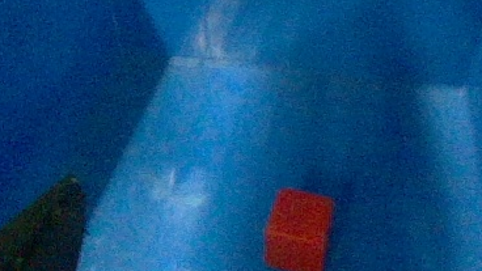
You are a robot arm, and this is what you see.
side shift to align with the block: right by 0.016 metres
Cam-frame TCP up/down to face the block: down
